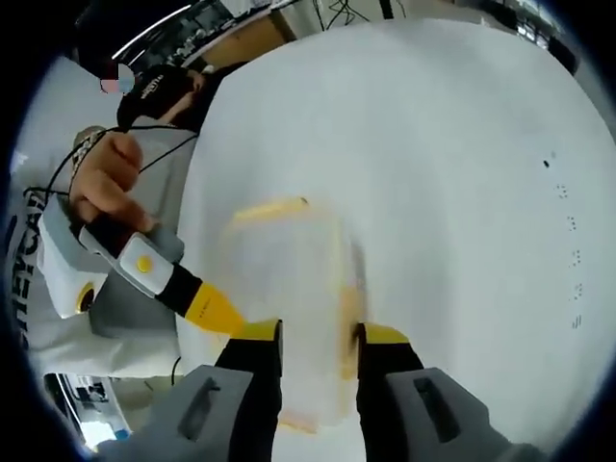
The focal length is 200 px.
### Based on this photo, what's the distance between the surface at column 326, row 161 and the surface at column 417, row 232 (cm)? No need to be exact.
13 centimeters

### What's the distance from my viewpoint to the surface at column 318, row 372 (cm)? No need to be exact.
18 centimeters

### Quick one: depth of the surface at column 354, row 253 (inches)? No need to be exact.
8 inches

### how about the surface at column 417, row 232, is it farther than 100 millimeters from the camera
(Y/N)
Y

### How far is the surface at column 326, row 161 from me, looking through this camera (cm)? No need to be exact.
23 centimeters

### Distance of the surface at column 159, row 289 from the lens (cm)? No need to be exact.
7 centimeters

